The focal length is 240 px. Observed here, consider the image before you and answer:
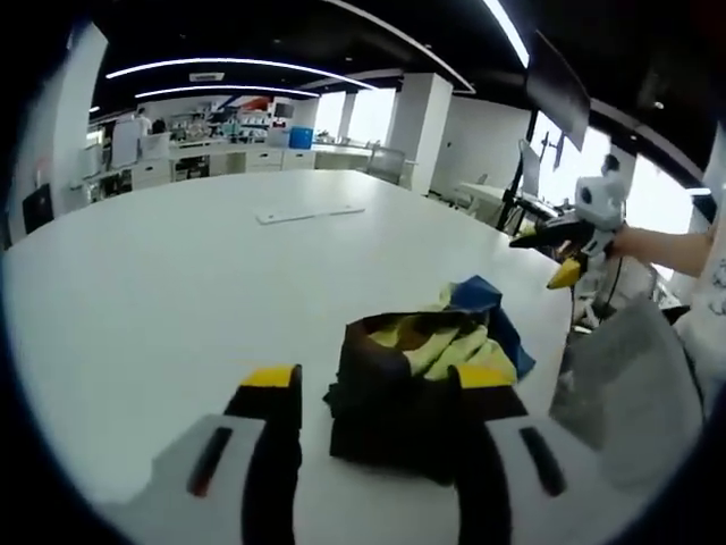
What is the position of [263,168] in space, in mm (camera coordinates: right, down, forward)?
(-1104, -976, 2112)

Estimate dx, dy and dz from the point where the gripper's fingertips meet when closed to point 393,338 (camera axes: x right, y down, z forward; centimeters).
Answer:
(2.1, 1.8, 9.0)

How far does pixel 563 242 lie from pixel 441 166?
5.43m

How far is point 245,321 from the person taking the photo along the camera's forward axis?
9.32 inches

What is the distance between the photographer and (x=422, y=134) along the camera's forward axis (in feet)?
12.96

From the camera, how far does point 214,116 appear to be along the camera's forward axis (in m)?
4.12

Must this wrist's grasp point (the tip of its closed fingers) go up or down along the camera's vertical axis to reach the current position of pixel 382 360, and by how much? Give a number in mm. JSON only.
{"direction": "down", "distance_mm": 26}

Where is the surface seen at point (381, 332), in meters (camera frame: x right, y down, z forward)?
(0.008, 0.062, 0.217)

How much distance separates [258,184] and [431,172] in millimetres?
4567

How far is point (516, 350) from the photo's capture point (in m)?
0.24

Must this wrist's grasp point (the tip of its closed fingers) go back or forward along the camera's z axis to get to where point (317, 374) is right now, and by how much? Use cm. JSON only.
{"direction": "forward", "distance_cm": 8.0}

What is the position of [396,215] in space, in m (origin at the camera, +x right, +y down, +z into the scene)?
(0.068, -0.143, 0.674)

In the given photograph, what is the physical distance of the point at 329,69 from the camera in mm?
4188

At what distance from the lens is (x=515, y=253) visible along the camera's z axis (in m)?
0.62

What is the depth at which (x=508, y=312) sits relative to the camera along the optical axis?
349 millimetres

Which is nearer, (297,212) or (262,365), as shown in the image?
(262,365)

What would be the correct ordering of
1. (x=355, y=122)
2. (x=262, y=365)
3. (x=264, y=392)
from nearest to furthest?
1. (x=264, y=392)
2. (x=262, y=365)
3. (x=355, y=122)

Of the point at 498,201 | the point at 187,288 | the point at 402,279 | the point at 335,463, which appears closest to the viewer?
the point at 335,463

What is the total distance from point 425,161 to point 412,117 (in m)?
0.94

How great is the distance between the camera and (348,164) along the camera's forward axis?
3062 mm

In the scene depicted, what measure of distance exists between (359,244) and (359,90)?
6.89m

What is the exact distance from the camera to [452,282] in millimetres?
402

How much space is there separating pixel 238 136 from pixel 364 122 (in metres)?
3.27

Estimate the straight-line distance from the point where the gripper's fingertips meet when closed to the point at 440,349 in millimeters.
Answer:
108

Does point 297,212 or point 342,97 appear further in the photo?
point 342,97

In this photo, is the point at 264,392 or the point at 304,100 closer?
the point at 264,392

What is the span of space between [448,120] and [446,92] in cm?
89.8
